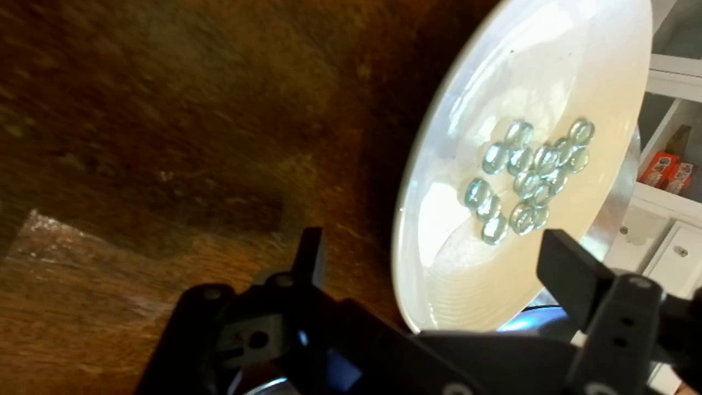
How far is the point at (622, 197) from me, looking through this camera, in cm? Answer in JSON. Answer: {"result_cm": 40.6}
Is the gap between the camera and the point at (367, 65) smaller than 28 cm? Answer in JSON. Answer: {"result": true}
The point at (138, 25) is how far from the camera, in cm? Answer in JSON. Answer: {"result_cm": 10.6}
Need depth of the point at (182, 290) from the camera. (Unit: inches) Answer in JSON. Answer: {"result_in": 5.7}
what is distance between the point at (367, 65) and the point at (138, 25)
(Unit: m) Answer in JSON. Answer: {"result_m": 0.079}
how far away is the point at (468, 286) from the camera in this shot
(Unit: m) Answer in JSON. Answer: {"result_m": 0.252}
